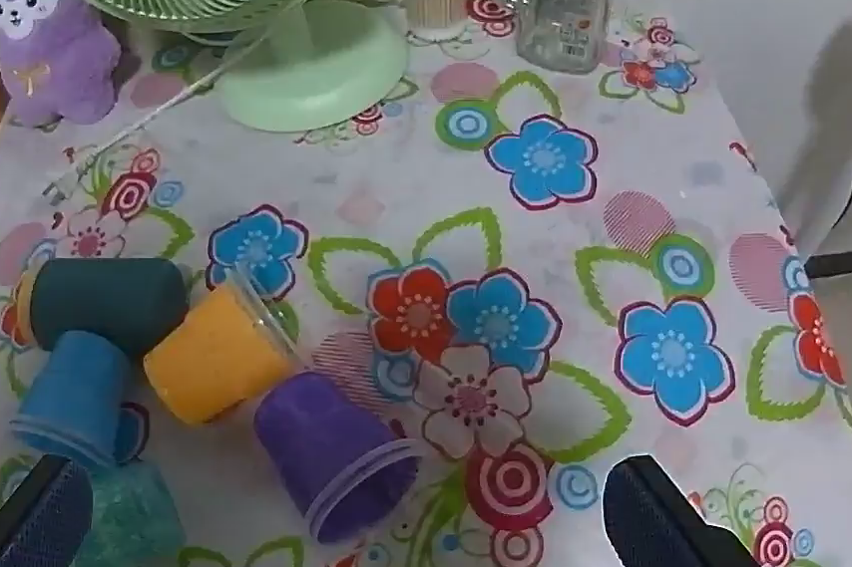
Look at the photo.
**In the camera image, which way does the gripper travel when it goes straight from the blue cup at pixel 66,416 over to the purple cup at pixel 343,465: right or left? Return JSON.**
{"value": "right"}

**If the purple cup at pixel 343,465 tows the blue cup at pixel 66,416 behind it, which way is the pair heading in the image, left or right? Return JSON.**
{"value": "right"}

